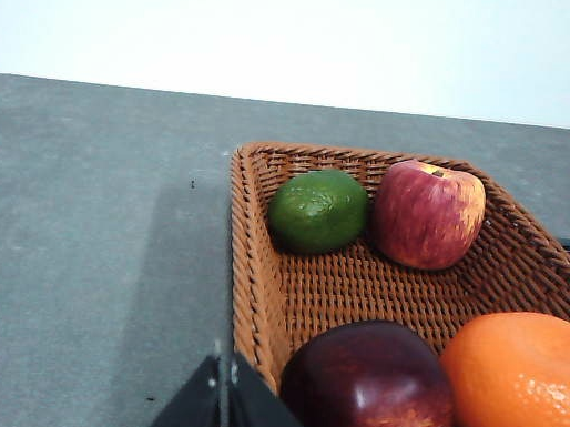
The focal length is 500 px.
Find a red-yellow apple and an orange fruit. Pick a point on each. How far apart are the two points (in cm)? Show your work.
Red-yellow apple: at (428, 206), depth ≈ 32.4 cm
Orange fruit: at (507, 359), depth ≈ 21.1 cm
Difference in the image plane ≈ 7.4 cm
Depth difference = 32.4 - 21.1 = 11.3 cm
Distance = √(difference in the image plane² + depth difference²) = √(7.4² + 11.3²) = 13.5 cm
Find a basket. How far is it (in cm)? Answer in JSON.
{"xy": [289, 297], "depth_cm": 32.1}
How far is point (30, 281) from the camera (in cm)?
33.1
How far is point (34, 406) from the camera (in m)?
0.250
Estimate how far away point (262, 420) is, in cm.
9.2
